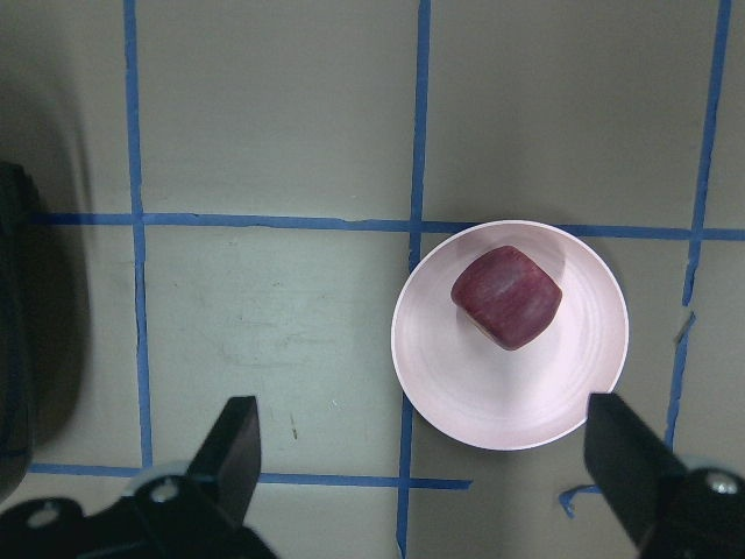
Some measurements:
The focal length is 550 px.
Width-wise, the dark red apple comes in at 7.3 cm.
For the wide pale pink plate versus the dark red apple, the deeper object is the wide pale pink plate.
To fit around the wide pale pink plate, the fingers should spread 19.8 cm.
